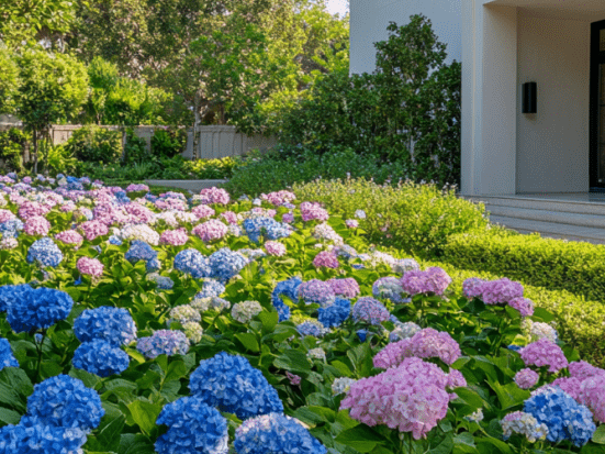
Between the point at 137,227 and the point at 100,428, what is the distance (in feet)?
6.49

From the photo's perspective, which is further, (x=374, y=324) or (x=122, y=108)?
(x=122, y=108)

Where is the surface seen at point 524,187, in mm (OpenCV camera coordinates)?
(3438, -621, 10669)

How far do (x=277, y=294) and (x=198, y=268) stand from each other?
350mm

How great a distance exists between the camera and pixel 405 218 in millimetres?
6723

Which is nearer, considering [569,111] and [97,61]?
[569,111]

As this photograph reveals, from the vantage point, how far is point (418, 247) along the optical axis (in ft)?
21.2

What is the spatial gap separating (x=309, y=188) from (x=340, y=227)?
3.46m

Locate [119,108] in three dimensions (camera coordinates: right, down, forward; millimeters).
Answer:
(-5390, -3503, 20189)

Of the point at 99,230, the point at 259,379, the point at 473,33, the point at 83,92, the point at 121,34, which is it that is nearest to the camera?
the point at 259,379

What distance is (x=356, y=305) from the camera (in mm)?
2332

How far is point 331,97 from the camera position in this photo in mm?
11544

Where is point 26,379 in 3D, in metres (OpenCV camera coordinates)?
(-0.67, 0.37, 1.70)

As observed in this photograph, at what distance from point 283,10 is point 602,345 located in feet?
84.8

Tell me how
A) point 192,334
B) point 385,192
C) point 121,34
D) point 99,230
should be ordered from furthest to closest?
point 121,34
point 385,192
point 99,230
point 192,334

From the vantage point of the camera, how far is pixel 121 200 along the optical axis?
535 centimetres

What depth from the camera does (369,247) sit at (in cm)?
548

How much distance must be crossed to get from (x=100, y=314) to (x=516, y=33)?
9207 millimetres

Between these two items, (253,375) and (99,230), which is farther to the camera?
(99,230)

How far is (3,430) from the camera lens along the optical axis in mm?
1140

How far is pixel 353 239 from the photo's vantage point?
16.6ft

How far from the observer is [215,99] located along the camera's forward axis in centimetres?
1974

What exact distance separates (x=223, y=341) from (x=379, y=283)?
703 millimetres
